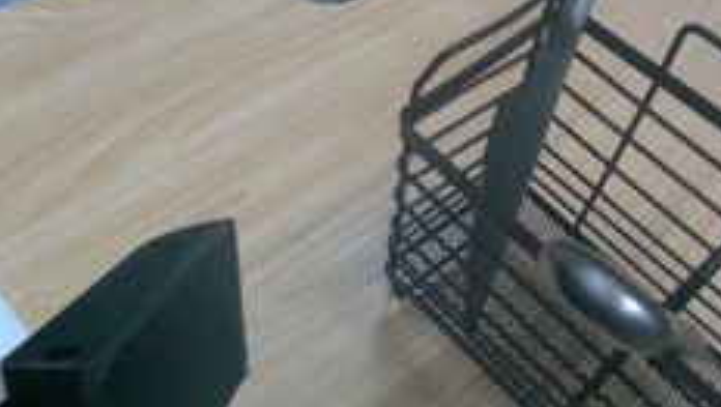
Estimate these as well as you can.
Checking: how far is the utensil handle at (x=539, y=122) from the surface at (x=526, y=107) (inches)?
0.3 inches

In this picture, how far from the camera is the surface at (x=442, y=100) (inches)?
8.5 inches

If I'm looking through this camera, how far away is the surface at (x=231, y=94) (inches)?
15.0 inches

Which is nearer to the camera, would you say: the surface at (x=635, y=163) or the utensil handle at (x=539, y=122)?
the utensil handle at (x=539, y=122)

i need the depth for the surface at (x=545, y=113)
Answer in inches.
9.3 inches

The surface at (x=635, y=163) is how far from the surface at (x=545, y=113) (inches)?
6.1 inches

